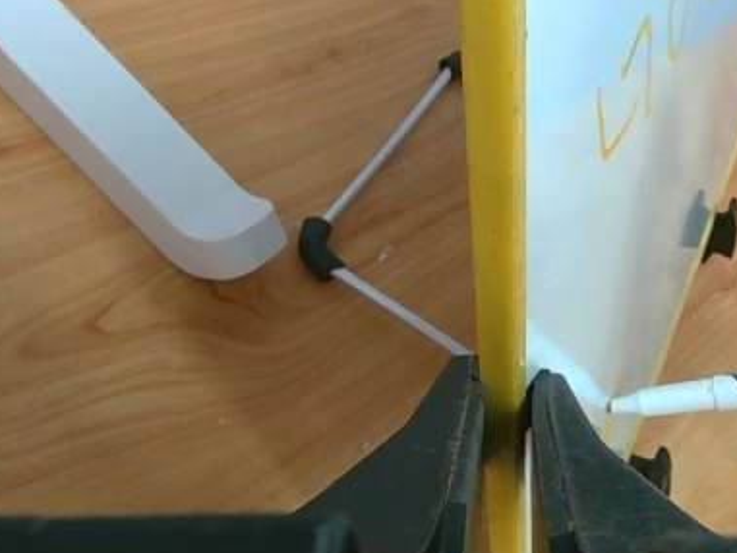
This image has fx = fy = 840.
What distance separates the white stand at pixel 26,22 from the camera?
=> 29.7 centimeters
Where along the depth axis is the spot at pixel 281,101, counting from the camera?
=> 35.1 centimeters
please estimate depth for the white marker at pixel 703,391
=> 21.1 centimeters
